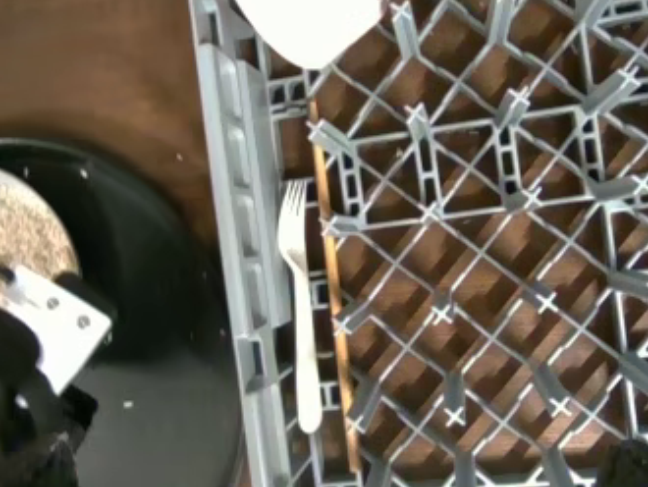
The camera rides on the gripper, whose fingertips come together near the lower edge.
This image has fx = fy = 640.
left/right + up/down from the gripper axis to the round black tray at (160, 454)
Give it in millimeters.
Go 131 millimeters left and 258 millimeters down.

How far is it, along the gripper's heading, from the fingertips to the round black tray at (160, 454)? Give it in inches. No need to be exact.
11 inches.

